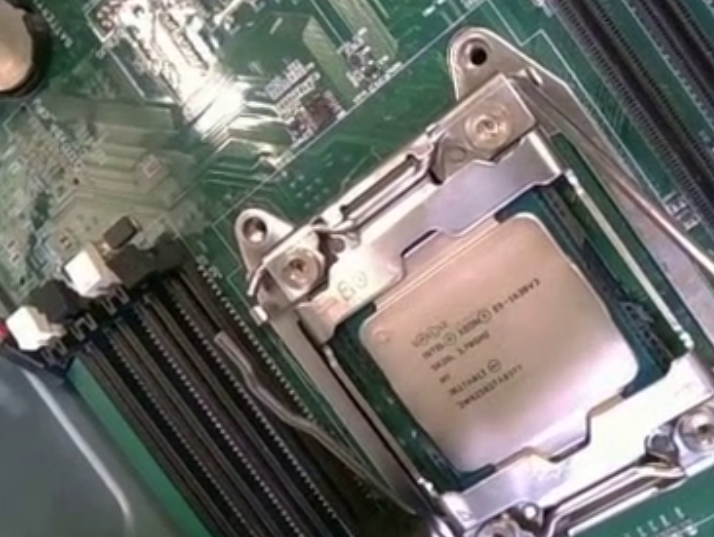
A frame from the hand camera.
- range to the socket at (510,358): 14.9 centimetres
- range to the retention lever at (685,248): 14.2 centimetres
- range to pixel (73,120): 17.2 centimetres
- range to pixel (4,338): 17.1 centimetres
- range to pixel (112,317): 17.0 centimetres
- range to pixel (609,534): 15.8 centimetres
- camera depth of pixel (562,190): 14.5 centimetres
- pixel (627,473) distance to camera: 14.9 centimetres
